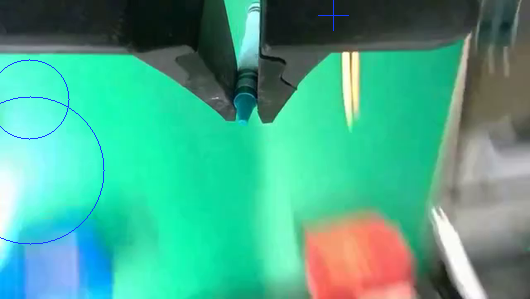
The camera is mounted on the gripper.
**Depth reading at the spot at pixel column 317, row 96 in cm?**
33.8

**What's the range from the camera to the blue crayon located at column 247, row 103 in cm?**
9.0

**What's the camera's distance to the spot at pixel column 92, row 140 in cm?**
32.2

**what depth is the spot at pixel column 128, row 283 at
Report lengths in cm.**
43.4

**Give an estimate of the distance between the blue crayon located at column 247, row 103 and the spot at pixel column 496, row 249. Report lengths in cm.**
67.5

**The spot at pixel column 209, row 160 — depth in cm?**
35.7

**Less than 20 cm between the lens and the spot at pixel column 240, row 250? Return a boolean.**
false

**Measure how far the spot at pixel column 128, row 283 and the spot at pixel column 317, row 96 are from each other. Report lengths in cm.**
41.4

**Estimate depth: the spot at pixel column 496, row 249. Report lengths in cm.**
53.3

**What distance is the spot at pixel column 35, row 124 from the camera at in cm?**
30.3

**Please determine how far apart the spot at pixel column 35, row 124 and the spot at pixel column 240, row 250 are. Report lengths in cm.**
32.1

